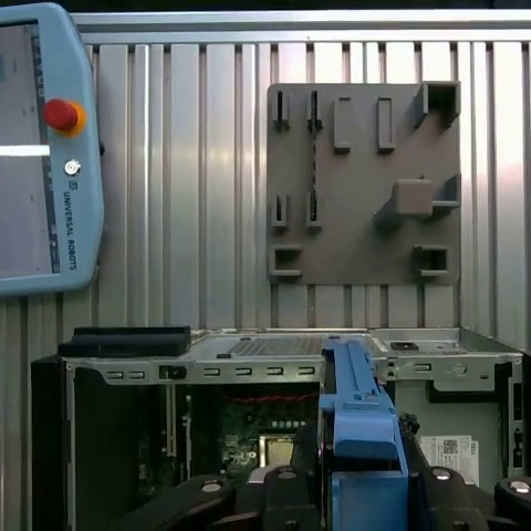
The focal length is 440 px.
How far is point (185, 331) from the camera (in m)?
0.342
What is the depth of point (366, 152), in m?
0.468
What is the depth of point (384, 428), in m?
0.126
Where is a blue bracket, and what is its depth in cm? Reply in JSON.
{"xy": [368, 498], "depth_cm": 11.6}
